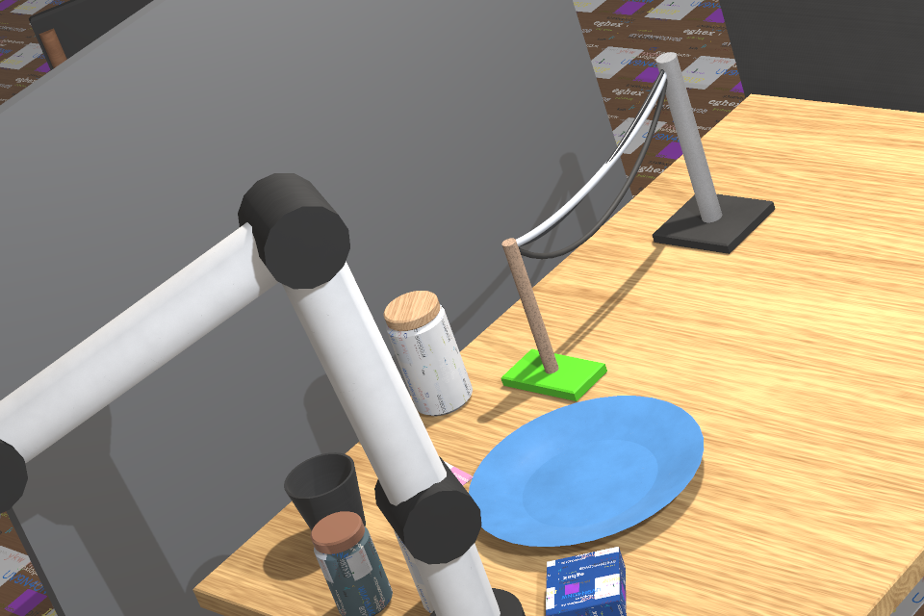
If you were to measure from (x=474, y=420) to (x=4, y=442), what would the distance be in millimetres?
742

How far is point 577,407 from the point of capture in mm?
2739

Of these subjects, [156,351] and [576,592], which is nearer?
[156,351]

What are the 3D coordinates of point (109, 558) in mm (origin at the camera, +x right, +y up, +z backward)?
(-442, -314, -3004)

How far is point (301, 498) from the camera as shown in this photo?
2647mm

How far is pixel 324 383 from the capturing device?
3.229 m

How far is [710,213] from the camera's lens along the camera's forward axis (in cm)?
301.0

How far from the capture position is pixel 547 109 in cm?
346.9

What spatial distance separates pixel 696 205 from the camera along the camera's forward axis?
3.064 meters

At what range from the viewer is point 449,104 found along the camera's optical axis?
3322mm

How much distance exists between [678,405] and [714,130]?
64.5 centimetres

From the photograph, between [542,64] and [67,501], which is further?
[542,64]

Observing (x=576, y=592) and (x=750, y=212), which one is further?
(x=750, y=212)

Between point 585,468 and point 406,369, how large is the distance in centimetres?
27.9

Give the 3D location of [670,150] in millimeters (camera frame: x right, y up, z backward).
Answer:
(425, 321, -4898)

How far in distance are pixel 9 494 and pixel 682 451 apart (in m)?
0.762

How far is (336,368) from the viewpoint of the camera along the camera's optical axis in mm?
2250
